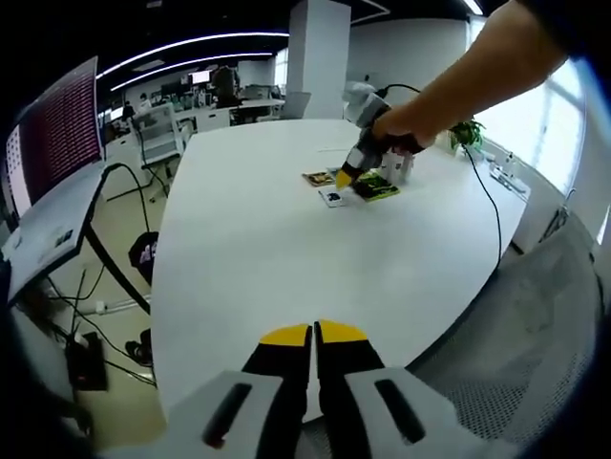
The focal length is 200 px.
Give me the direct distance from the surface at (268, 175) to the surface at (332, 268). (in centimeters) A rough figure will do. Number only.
30

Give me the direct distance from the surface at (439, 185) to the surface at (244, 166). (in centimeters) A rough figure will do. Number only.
56

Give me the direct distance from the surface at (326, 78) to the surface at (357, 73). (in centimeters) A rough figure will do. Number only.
102

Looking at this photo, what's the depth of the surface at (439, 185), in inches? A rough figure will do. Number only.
20

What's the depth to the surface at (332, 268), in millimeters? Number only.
263

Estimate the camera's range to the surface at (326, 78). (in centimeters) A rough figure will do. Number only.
239

